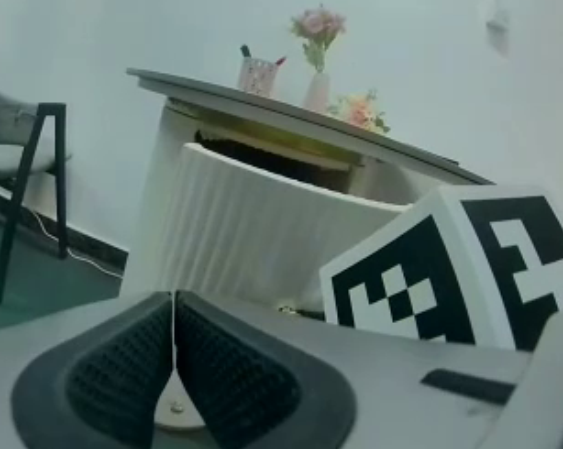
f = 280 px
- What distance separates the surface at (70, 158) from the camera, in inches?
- 32.3in
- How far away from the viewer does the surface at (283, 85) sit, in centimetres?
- 83.7cm
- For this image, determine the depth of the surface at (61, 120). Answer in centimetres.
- 58.5cm
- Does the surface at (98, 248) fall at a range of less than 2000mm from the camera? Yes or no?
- yes
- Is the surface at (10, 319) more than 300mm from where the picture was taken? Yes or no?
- yes
